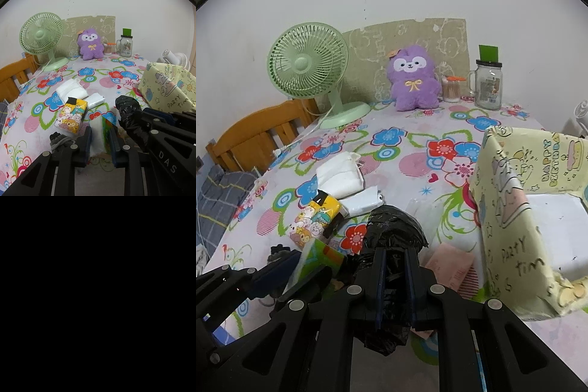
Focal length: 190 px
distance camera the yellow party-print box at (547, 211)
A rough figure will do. approx. 17 cm
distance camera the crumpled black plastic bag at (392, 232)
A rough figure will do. approx. 13 cm
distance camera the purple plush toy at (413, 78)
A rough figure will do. approx. 42 cm
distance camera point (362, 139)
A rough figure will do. approx. 39 cm
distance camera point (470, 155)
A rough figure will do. approx. 28 cm
